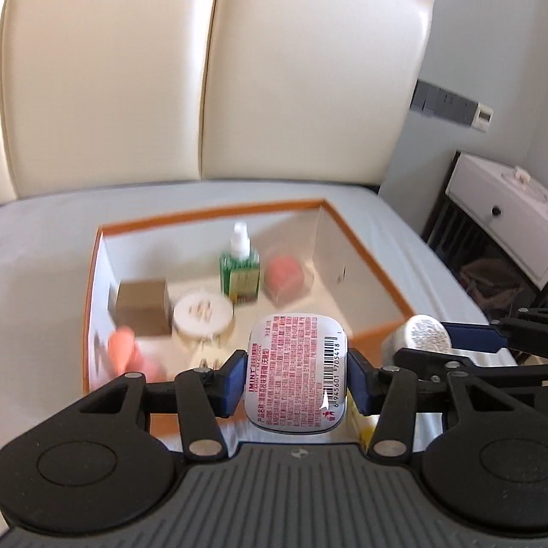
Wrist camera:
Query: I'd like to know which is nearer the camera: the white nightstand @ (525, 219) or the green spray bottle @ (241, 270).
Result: That would be the green spray bottle.
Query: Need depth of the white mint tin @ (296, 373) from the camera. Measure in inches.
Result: That's 5.1 in.
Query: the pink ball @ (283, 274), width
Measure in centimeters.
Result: Around 5.2 cm across.
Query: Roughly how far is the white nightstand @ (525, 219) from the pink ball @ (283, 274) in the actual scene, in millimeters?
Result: approx 634 mm
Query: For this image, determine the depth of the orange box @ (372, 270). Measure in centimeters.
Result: 33.0 cm, roughly.
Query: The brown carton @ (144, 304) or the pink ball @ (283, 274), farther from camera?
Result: That would be the pink ball.
